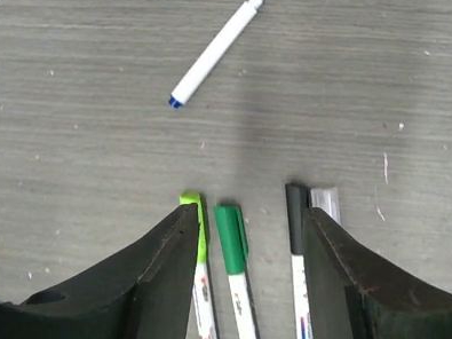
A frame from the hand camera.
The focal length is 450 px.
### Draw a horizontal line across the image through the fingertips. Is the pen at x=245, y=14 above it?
Yes

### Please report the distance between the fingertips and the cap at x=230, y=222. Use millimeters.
About 112 millimeters

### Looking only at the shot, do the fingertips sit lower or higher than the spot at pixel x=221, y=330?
Higher

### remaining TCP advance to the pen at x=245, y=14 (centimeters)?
About 13.9 centimeters

